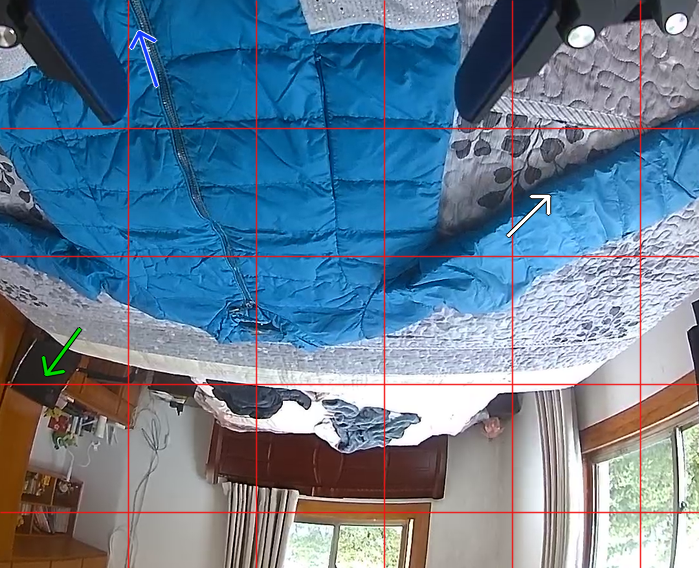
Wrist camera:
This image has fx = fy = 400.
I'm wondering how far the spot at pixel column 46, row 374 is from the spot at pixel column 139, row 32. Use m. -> The vector from the spot at pixel column 139, row 32 to the spot at pixel column 46, row 374 has a length of 2.30 m.
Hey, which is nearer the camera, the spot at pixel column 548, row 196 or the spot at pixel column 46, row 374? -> Of the two, the spot at pixel column 548, row 196 and the spot at pixel column 46, row 374, the one nearest the camera is the spot at pixel column 548, row 196.
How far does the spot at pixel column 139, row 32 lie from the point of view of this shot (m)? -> The range from the camera to the spot at pixel column 139, row 32 is 0.22 m.
